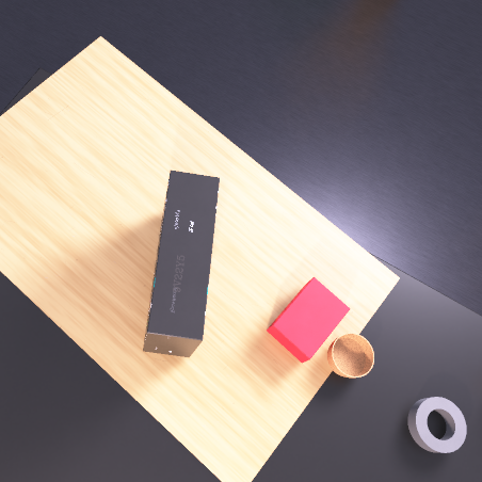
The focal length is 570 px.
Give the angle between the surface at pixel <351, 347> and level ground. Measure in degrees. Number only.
1
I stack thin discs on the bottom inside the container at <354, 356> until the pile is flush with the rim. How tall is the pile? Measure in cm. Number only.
1.8
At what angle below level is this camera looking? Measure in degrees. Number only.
68
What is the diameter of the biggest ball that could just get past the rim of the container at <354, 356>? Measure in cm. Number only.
4.6
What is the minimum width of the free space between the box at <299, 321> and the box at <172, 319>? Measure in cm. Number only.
8.4
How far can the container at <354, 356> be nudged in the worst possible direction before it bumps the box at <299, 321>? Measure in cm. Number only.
0.9
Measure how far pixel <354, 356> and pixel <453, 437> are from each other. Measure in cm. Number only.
12.9
